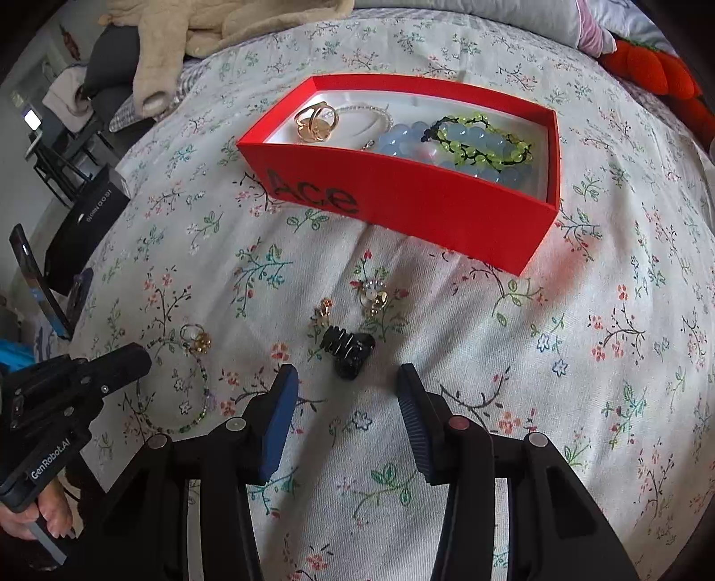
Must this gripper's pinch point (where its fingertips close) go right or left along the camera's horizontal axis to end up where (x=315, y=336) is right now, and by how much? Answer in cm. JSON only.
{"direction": "left", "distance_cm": 1.9}

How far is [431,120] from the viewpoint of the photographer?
139 mm

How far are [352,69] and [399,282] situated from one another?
34.6cm

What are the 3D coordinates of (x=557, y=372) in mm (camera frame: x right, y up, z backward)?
(104, -35, -106)

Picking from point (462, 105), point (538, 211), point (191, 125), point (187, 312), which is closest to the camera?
point (538, 211)

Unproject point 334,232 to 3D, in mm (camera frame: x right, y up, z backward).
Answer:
(-9, 43, -167)

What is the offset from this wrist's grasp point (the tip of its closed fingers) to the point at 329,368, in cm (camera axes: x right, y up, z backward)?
(-1.1, 0.3, -0.8)

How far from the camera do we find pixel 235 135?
236 millimetres

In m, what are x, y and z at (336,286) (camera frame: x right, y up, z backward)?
(-0.007, 0.009, -0.154)

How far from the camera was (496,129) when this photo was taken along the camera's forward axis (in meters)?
0.120

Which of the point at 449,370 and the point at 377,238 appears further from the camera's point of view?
the point at 377,238

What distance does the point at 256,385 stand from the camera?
0.138 m

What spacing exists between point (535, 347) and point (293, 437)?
12.8 centimetres

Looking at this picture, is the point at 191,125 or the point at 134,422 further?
the point at 191,125

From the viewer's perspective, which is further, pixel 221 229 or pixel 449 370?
pixel 221 229

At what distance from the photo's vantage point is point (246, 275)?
0.167m

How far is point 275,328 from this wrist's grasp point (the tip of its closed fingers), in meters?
0.052

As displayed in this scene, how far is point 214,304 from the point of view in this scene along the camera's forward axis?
16.6 centimetres

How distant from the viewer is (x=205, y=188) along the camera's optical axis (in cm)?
20.5

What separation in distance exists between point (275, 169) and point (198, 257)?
0.088m

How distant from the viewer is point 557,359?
0.108m

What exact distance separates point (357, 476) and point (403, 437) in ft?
0.089

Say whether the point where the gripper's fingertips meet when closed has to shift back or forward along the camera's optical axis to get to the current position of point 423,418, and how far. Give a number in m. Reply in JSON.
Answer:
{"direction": "back", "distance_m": 0.050}

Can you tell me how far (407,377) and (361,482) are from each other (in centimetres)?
5.2

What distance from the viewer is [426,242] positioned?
0.486 ft

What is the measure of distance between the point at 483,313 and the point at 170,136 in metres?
0.438

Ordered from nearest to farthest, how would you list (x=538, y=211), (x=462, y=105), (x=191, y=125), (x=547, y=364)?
(x=538, y=211)
(x=547, y=364)
(x=462, y=105)
(x=191, y=125)
